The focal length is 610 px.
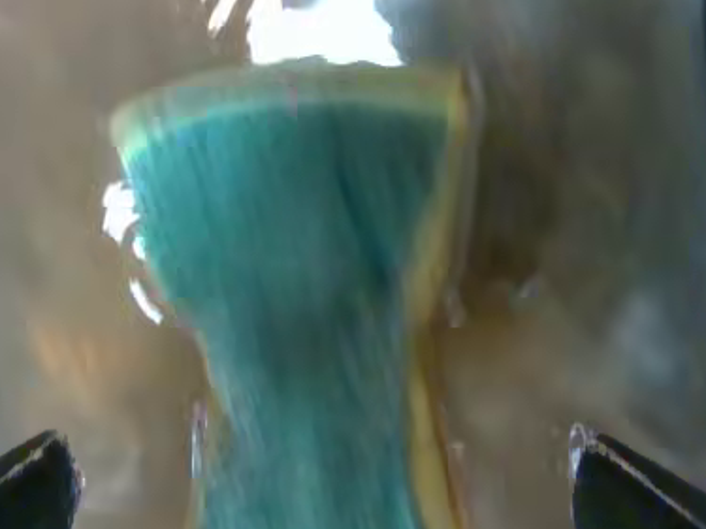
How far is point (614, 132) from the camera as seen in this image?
0.354 feet

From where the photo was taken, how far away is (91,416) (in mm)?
129

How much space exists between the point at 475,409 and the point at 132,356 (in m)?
0.070

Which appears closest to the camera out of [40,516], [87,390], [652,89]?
[40,516]

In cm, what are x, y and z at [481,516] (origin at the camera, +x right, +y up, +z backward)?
(2.6, -5.2, -12.9)

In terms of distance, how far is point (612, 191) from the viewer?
111mm

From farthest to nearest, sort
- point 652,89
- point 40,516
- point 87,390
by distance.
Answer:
point 87,390 > point 652,89 > point 40,516

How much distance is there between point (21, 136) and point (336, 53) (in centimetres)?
6.4

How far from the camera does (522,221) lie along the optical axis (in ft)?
0.371

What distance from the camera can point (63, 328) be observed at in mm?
125

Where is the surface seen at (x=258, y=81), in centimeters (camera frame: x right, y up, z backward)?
(-1.7, 3.3, -10.8)

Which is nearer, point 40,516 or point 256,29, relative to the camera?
point 40,516

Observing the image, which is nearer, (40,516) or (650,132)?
(40,516)

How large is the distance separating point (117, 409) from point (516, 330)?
8.4cm

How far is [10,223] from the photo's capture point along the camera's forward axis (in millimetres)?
120

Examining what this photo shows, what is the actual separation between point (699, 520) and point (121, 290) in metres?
0.102

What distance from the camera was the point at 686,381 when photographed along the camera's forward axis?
4.68 inches

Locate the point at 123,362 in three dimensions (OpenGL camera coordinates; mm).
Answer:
(-48, -20, -126)

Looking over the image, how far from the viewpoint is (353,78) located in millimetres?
108

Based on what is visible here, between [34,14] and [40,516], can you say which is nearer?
[40,516]

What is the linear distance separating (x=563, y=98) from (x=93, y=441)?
4.62 inches

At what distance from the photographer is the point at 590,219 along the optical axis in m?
0.112

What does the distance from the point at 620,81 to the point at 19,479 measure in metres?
0.110
